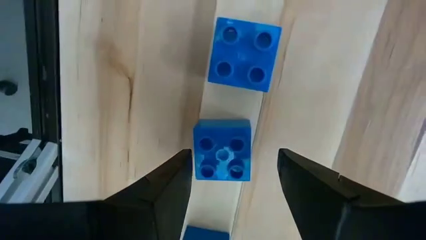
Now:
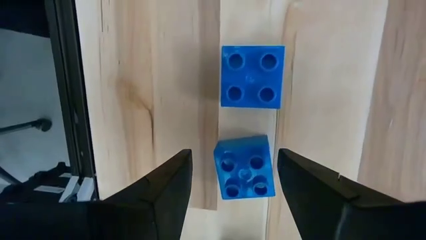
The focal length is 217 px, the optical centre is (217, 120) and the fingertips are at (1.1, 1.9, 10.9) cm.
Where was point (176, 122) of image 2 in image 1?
[157, 94]
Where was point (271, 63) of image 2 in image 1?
[266, 43]
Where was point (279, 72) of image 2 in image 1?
[273, 53]
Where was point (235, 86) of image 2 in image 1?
[225, 61]
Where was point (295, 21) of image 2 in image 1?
[295, 5]
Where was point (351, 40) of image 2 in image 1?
[346, 35]
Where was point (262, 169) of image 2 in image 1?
[241, 152]
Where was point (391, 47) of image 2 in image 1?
[381, 48]
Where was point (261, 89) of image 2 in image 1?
[251, 68]
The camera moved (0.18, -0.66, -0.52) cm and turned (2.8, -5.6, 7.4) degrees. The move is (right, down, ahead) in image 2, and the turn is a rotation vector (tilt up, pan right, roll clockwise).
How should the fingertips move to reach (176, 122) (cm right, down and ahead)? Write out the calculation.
Same point in image 1: (157, 94)
Lens distortion: small
With the camera's turn undone = (157, 94) rotated by (-2.8, 5.6, -7.4) degrees = (177, 112)
Parallax in y = 112 − 122 = -10 px
Pixels from centre = 112 − 120 = -8 px
Depth = (focal length × move down − pixels from centre × move ahead) / parallax = (217 × (-0.66) − (-8) × (-0.52)) / (-10) = (-143.22 − 4.16) / (-10) = -147.38 / (-10) = 14.7 cm
Right of the camera = (x − centre x) × depth / focal length = (176 − 217) × 14.7 / 217 = -2.8 cm
Down from the camera = (y − centre y) × depth / focal length = (122 − 120) × 14.7 / 217 = 0.1 cm
From the fingertips = (right, down, depth) − fingertips = (-2.8, 0.1, 14.7) − (1.1, 1.9, 10.9) = (-3.9, -1.8, 3.8) cm
Between the fingers? no
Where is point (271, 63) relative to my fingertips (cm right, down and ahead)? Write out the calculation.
Same point in image 1: (266, 43)
Lens distortion: small
With the camera's turn undone = (266, 43) rotated by (-2.8, 5.6, -7.4) degrees = (278, 46)
Parallax in y = 46 − 63 = -17 px
Pixels from centre = 46 − 120 = -74 px
Depth = (focal length × move down − pixels from centre × move ahead) / parallax = (217 × (-0.66) − (-74) × (-0.52)) / (-17) = (-143.22 − 38.48) / (-17) = -181.7 / (-17) = 10.7 cm
Right of the camera = (x − centre x) × depth / focal length = (271 − 217) × 10.7 / 217 = 2.7 cm
Down from the camera = (y − centre y) × depth / focal length = (63 − 120) × 10.7 / 217 = -2.8 cm
From the fingertips = (right, down, depth) − fingertips = (2.7, -2.8, 10.7) − (1.1, 1.9, 10.9) = (1.6, -4.7, -0.2) cm
Between the fingers? no
